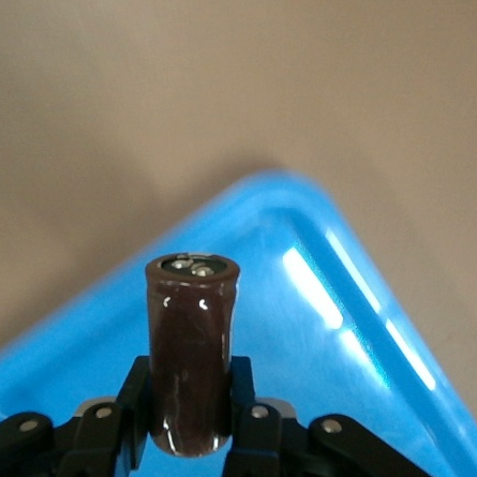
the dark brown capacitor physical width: 1.0 in
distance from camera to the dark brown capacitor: 5.0 in
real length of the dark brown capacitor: 2.6 in
